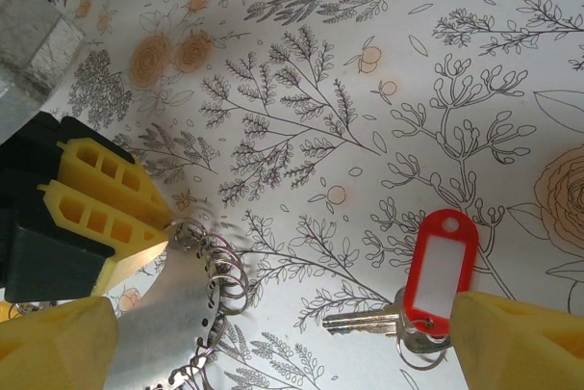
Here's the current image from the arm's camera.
Query: Suppose I mirror this picture across its vertical axis. Would the grey metal plate located at x=162, y=328 then appear on the left or right?
Result: Right
Query: If the robot grabbed at the view's centre and missed the grey metal plate located at x=162, y=328, which way should the next attempt move, left or right?
Result: Left
